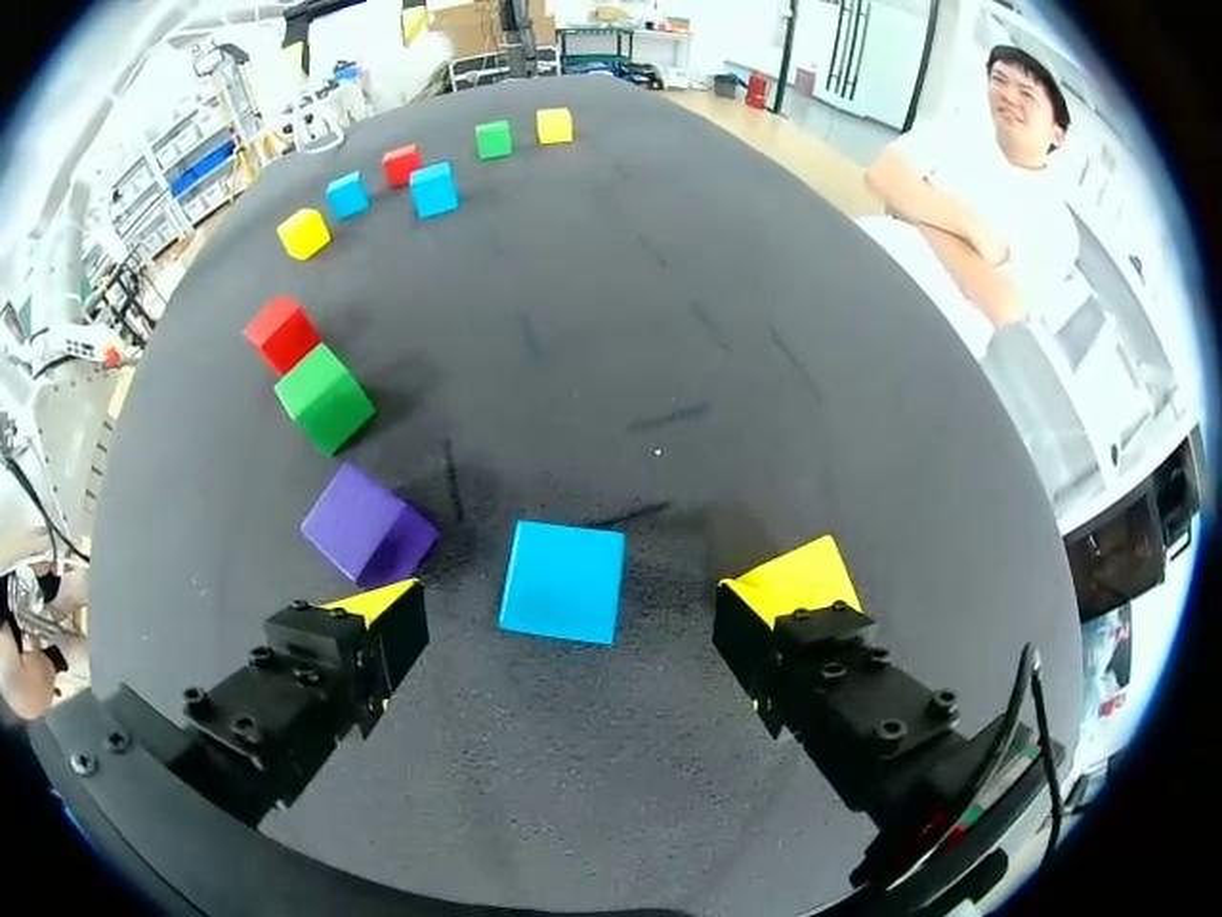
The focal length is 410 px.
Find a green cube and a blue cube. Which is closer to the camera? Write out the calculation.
Green cube: at (325, 400), depth ≈ 13.3 cm
Blue cube: at (566, 572), depth ≈ 10.0 cm
Depths: 10.0 < 13.3
Closer to the camera: blue cube
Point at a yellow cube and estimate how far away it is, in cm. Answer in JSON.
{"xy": [302, 234], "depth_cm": 21.6}
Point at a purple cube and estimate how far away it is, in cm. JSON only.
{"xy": [375, 535], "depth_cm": 10.3}
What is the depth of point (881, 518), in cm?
13.4
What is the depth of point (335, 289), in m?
0.208
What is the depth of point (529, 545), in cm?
10.3
